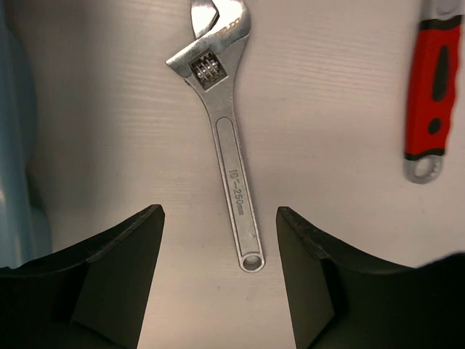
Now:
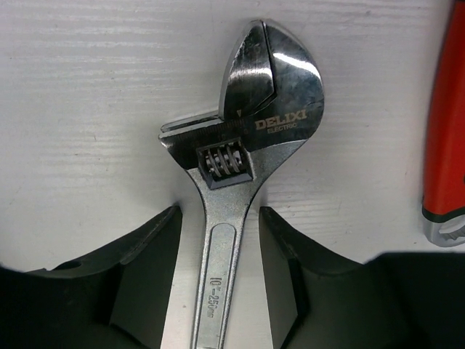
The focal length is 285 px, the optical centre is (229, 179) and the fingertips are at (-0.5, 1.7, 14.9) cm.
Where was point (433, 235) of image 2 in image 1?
[411, 172]
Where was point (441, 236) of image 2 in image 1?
[416, 175]
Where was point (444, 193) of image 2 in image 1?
[416, 139]
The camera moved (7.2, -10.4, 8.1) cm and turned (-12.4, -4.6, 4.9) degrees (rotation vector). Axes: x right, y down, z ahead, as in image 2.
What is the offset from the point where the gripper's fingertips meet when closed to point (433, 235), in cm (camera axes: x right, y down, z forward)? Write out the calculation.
In image 1: (411, 172)
Lens distortion: small
Without the rotation = (411, 172) rotated by (12.4, 4.6, -4.9) degrees = (449, 88)
Parallax in y = 88 − 235 = -147 px
Pixels from centre = 88 − 179 = -91 px
Depth = (focal length × move down − pixels from centre × move ahead) ÷ parallax = (285 × (-10.4) − (-91) × 8.1) ÷ (-147) = (-2964 − (-737.1)) ÷ (-147) = -2226.9 ÷ (-147) = 15.1 cm
Right of the camera ≈ 11.0 cm
Down from the camera ≈ 3.1 cm
From the fingertips = (right, down, depth) − fingertips = (11.0, 3.1, 15.1) − (-0.5, 1.7, 14.9) = (11.5, 1.4, 0.2) cm
Between the fingers? no
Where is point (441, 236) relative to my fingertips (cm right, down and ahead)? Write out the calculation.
In image 1: (416, 175)
Lens distortion: small
Without the rotation = (416, 175) rotated by (12.4, 4.6, -4.9) degrees = (454, 91)
Parallax in y = 91 − 236 = -145 px
Pixels from centre = 91 − 179 = -88 px
Depth = (focal length × move down − pixels from centre × move ahead) ÷ parallax = (285 × (-10.4) − (-88) × 8.1) ÷ (-145) = (-2964 − (-712.8)) ÷ (-145) = -2251.2 ÷ (-145) = 15.5 cm
Right of the camera ≈ 11.7 cm
Down from the camera ≈ 3.2 cm
From the fingertips = (right, down, depth) − fingertips = (11.7, 3.2, 15.5) − (-0.5, 1.7, 14.9) = (12.2, 1.5, 0.6) cm
Between the fingers? no
